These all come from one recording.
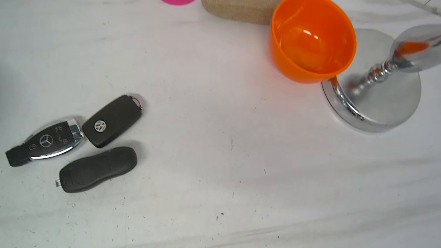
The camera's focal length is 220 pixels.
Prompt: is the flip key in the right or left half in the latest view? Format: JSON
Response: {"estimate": "left"}

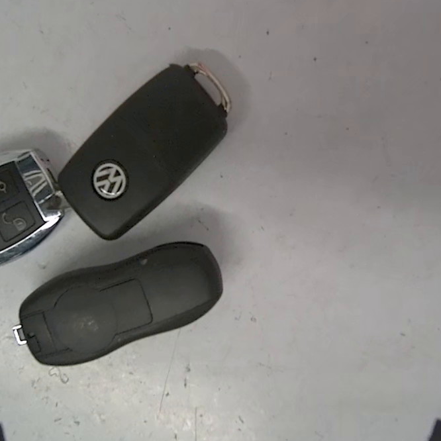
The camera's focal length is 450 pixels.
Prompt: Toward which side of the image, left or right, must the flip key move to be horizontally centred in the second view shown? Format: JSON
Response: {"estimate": "right"}

